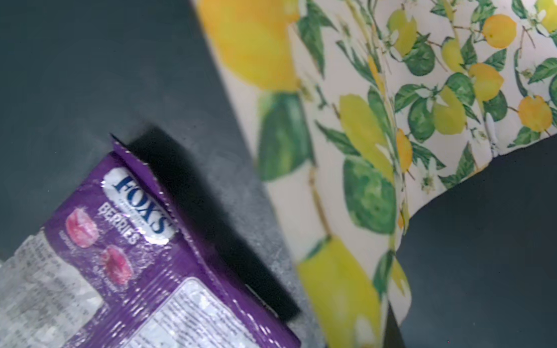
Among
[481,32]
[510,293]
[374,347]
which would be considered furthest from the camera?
[510,293]

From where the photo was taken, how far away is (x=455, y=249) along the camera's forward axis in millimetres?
201

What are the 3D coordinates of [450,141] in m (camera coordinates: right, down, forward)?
(0.104, -0.018, 0.186)

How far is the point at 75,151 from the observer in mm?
211

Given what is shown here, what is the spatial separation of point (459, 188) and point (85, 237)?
0.202 metres

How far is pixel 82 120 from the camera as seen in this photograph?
20.9 centimetres

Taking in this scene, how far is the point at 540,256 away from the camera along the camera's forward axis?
19.6 centimetres

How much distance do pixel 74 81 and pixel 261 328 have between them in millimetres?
157

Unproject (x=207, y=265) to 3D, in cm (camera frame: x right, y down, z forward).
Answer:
(-3.1, 4.0, 18.3)

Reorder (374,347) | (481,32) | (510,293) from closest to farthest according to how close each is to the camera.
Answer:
(374,347), (481,32), (510,293)

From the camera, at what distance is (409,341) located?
0.209 m

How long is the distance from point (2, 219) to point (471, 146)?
259 millimetres

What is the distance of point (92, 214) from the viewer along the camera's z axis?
0.633ft

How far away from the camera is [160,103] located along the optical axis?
20.4 cm

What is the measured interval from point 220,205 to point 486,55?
180mm

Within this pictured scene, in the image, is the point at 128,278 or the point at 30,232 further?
the point at 30,232

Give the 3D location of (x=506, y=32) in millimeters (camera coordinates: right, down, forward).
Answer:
(141, -82, 176)

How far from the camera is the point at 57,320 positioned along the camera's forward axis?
193 millimetres

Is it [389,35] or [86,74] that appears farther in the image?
[86,74]

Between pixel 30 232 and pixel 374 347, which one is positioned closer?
pixel 374 347

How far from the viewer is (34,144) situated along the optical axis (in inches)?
8.35

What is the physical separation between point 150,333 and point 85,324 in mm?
29
